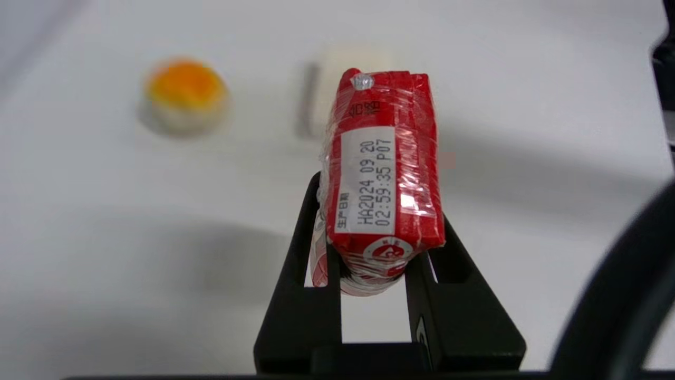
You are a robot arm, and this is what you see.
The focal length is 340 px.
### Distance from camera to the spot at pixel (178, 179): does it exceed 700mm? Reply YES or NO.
NO

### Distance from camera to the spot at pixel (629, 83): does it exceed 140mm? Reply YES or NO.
YES

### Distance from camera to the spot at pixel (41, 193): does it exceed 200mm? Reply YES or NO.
YES

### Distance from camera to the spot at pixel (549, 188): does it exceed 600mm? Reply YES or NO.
NO

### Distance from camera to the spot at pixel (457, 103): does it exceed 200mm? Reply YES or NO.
YES

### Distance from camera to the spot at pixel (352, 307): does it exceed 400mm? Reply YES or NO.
NO

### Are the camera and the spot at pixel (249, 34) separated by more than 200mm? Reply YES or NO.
YES

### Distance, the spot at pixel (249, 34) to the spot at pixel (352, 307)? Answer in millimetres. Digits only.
288

